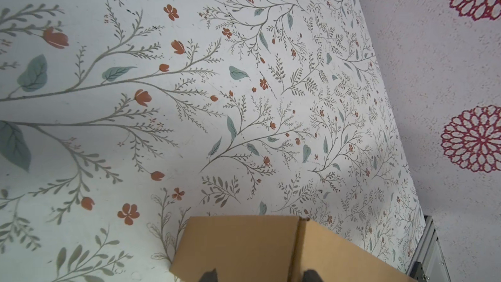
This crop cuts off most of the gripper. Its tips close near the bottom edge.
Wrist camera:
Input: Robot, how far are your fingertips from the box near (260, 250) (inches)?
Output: 0.7 inches
